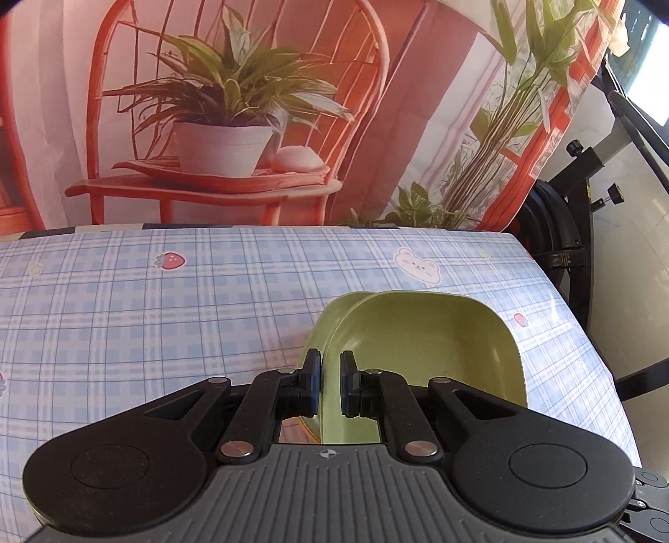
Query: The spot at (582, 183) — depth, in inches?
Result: 23.8 inches.
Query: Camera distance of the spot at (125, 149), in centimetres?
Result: 34.7 centimetres.
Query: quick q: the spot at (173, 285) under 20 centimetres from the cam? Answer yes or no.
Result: No.
